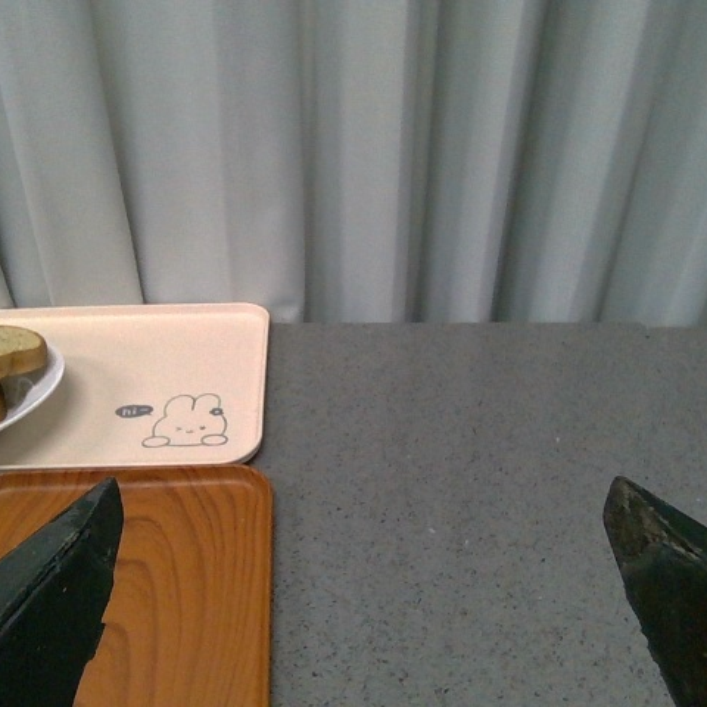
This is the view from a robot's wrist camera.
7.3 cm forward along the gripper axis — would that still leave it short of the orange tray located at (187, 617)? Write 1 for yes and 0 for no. 1
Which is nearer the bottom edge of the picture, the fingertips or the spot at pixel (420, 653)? the spot at pixel (420, 653)
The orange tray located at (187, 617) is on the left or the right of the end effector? left
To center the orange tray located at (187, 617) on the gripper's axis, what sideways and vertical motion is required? 7.5 cm to the left / 22.5 cm down
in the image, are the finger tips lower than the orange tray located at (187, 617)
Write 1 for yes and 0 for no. 0
